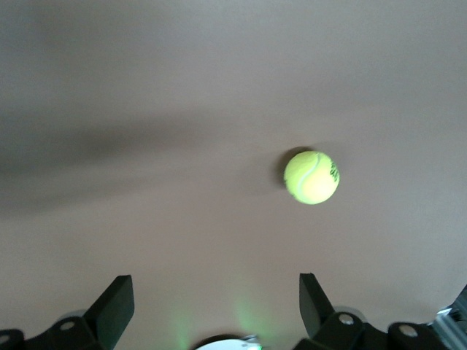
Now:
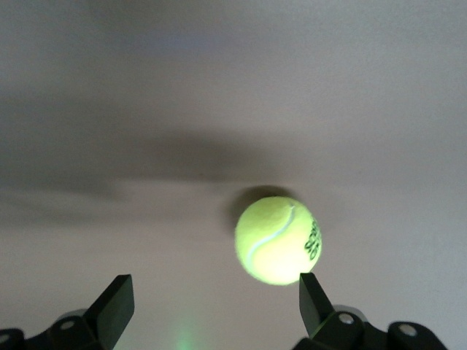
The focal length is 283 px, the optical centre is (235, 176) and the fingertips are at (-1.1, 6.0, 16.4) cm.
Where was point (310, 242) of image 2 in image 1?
[332, 170]
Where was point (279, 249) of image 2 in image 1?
[316, 177]
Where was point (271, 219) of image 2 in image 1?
[307, 162]
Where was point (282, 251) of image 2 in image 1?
[318, 178]
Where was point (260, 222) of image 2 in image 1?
[301, 165]
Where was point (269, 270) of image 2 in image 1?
[312, 192]
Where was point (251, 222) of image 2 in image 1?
[294, 168]
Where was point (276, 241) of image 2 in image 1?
[314, 172]
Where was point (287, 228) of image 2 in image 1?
[317, 165]
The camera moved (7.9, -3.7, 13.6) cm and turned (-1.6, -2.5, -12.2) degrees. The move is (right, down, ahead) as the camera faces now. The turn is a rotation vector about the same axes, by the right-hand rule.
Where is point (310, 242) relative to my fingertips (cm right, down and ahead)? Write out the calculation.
In image 1: (332, 170)
Lens distortion: small
Corrected for the turn = (332, 170) rotated by (1.6, 2.5, 12.2) degrees = (346, 184)
Shift in y = 184 - 242 = -58 px
Pixels from centre = 184 - 176 = 8 px
Depth = (focal length × move down - pixels from centre × move ahead) / shift = (283 × (-3.7) - 8 × 13.6) / (-58) = (-1047.1 - 108.8) / (-58) = -1155.9 / (-58) = 19.9 cm
Right of the camera = (x - centre x) × depth / focal length = (310 - 235) × 19.9 / 283 = 5.3 cm
Down from the camera = (y - centre y) × depth / focal length = (242 - 176) × 19.9 / 283 = 4.6 cm
From the fingertips = (right, down, depth) - fingertips = (5.3, 4.6, 19.9) - (-1.1, 6.0, 16.4) = (6.4, -1.4, 3.5) cm
Would closing now pinch that exact spot? no
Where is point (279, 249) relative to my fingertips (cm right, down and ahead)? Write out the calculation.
In image 1: (316, 177)
Lens distortion: small
Corrected for the turn = (316, 177) rotated by (1.6, 2.5, 12.2) degrees = (328, 188)
Shift in y = 188 - 249 = -61 px
Pixels from centre = 188 - 176 = 12 px
Depth = (focal length × move down - pixels from centre × move ahead) / shift = (283 × (-3.7) - 12 × 13.6) / (-61) = (-1047.1 - 163.2) / (-61) = -1210.3 / (-61) = 19.8 cm
Right of the camera = (x - centre x) × depth / focal length = (279 - 235) × 19.8 / 283 = 3.1 cm
Down from the camera = (y - centre y) × depth / focal length = (249 - 176) × 19.8 / 283 = 5.1 cm
From the fingertips = (right, down, depth) - fingertips = (3.1, 5.1, 19.8) - (-1.1, 6.0, 16.4) = (4.2, -0.9, 3.4) cm
Would closing now pinch that exact spot? no
